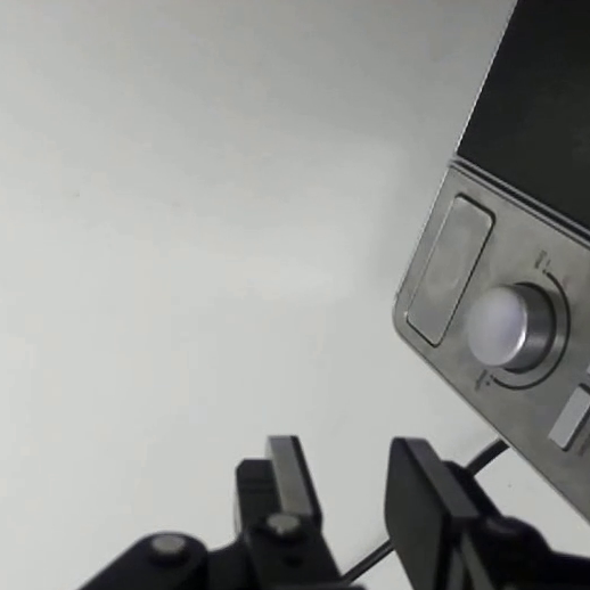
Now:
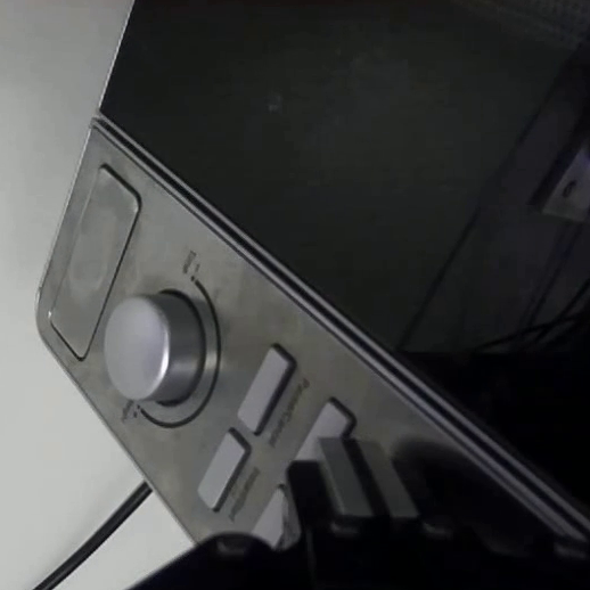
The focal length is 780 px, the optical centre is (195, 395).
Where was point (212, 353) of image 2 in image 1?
[561, 331]
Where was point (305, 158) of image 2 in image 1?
out of view
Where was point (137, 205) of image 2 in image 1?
[491, 221]
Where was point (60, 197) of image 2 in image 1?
[414, 223]
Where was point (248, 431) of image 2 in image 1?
out of view
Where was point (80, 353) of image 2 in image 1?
[435, 341]
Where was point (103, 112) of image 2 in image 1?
[459, 154]
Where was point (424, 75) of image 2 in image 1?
out of view
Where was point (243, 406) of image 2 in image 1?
out of view
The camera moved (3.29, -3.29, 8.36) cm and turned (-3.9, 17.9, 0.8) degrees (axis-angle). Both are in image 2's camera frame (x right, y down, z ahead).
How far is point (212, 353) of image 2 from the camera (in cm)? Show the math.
In image 1: (561, 331)
Lens distortion: small
With the camera's turn undone = (561, 331) rotated by (3.9, -17.9, -0.8) degrees = (294, 282)
Parallax in x = 294 - 212 = 82 px
Pixels from centre = 294 - 195 = 99 px
Depth = (focal length × move right - pixels from centre × move ahead) / parallax = (780 × 3.29 - 99 × 8.36) / 82 = (2566.2 - 827.64) / 82 = 1738.56 / 82 = 21.2 cm
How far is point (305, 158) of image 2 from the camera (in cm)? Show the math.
In image 1: out of view, so can't triangulate
Depth ≈ 18.5 cm
